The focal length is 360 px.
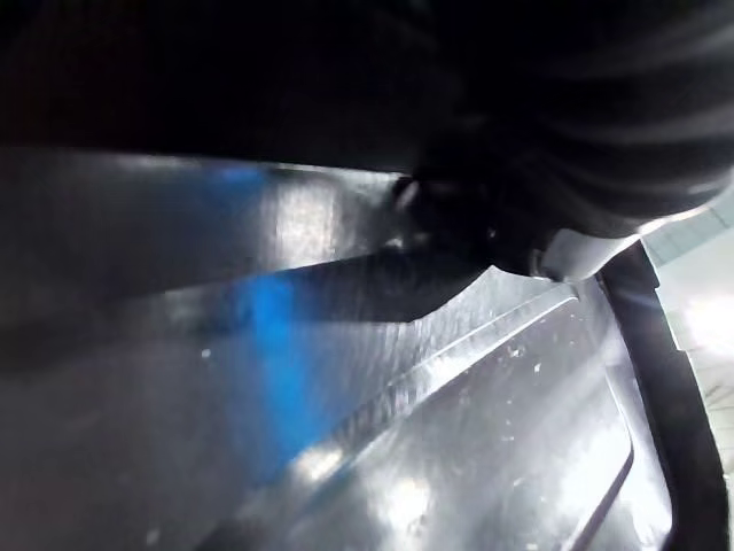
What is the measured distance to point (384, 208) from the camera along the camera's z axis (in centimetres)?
8.4

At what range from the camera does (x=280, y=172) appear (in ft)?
0.23

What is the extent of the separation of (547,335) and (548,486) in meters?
0.05

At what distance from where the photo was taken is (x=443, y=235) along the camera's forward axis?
0.10 metres

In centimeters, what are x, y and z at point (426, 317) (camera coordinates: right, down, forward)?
(1.3, 0.5, 8.9)

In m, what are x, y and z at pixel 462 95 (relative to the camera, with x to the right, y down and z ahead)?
(0.017, -0.039, 0.070)

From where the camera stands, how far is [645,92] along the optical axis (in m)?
0.05

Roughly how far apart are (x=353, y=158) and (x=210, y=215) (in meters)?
0.03

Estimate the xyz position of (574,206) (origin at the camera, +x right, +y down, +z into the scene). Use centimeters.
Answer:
(4.1, -1.8, 7.3)

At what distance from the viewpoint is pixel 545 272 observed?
3.77 inches

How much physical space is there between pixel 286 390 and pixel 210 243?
0.03 meters

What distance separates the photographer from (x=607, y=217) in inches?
2.83

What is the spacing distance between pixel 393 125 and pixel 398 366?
0.05m

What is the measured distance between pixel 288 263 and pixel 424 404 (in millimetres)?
45

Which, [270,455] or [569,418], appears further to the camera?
[569,418]

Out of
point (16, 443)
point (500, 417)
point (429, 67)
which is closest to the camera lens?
point (16, 443)

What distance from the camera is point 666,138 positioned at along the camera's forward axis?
0.172 feet

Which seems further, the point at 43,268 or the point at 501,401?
the point at 501,401

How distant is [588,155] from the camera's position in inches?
2.44

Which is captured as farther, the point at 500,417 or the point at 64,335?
the point at 500,417

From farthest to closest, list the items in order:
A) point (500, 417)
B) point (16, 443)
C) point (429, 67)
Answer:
point (500, 417), point (429, 67), point (16, 443)

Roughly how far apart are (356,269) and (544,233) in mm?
45

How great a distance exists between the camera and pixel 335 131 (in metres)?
0.07
